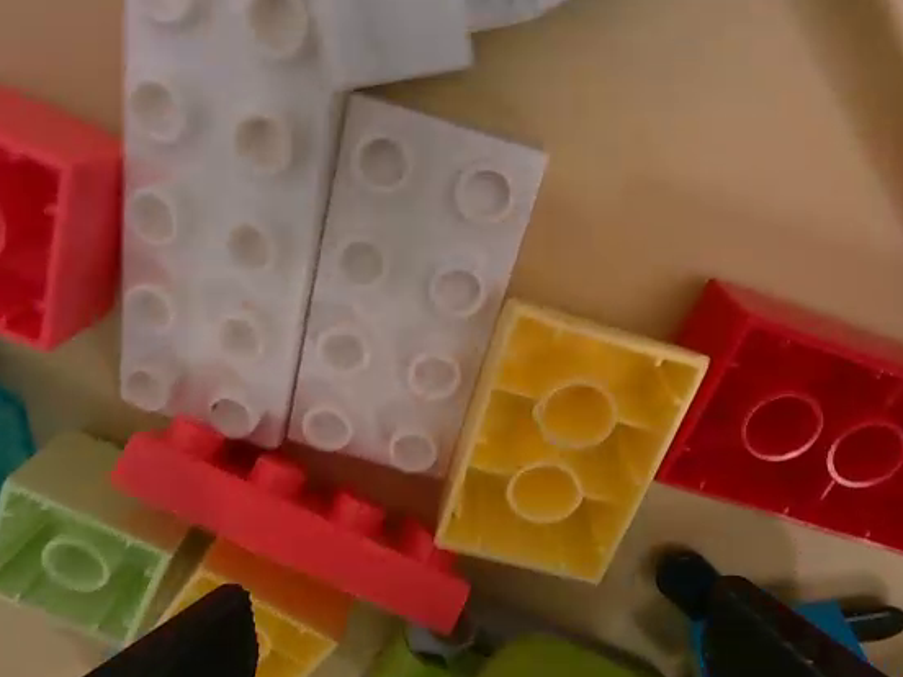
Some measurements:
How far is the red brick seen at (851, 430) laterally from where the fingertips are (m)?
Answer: Right 0.061 m.
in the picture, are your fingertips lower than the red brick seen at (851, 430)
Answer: Yes.
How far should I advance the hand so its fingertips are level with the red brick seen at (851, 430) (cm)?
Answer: 2.0 cm.
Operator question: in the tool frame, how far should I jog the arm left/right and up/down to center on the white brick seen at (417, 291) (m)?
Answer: Left 0.011 m / up 0.040 m.
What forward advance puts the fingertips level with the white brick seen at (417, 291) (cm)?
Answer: 3.3 cm.
